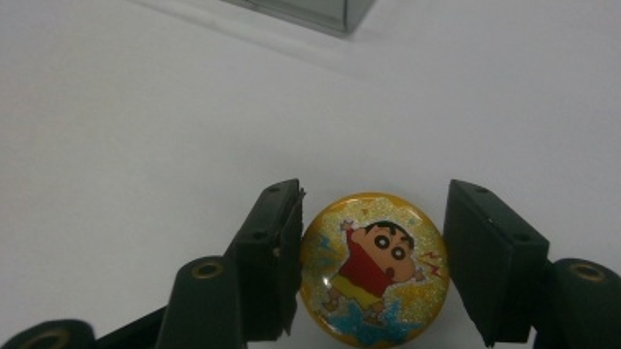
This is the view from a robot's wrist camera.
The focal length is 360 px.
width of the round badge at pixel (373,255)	0.04 metres
